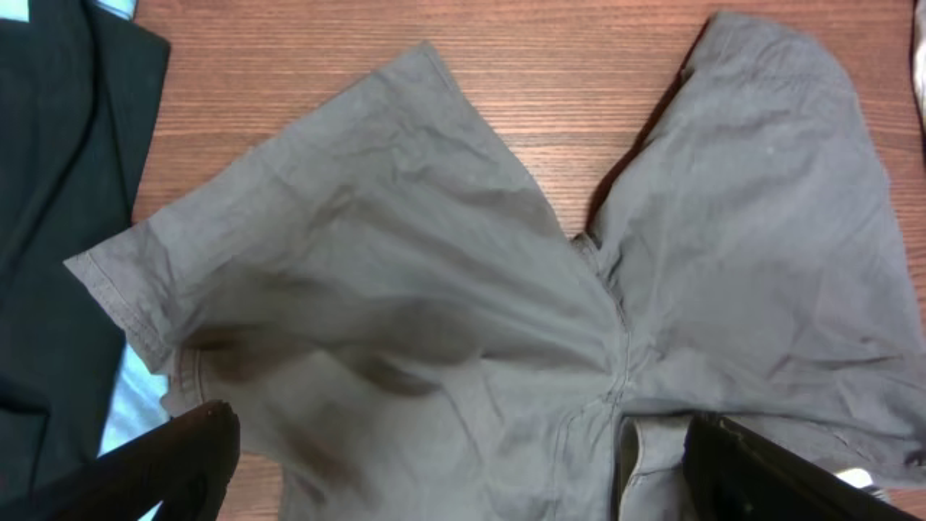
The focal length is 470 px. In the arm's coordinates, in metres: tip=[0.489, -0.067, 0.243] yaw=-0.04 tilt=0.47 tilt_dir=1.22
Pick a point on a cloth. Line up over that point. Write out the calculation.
Cloth: at (465, 363)
Going straight down, the gripper lands at: (410, 302)
Offset right in the picture: about 0.037 m
Offset up in the picture: about -0.041 m
Picture right, in the arm's axes = (cos(yaw), sin(yaw)) = (cos(-0.04), sin(-0.04)) = (0.999, -0.040)
Picture up, in the arm's axes = (-sin(yaw), cos(yaw)) = (0.040, 0.999)
Move = offset right * picture right + offset up * picture up = 0.037 * (0.999, -0.040) + (-0.041) * (0.040, 0.999) = (0.035, -0.042) m
Goal = tip + move = (0.489, -0.067) + (0.035, -0.042) = (0.524, -0.109) m
Length of the move = sqrt(0.035^2 + (-0.042)^2) = 0.055 m
Lined up already (within 0.02 m)? 0.055 >= 0.02, so no
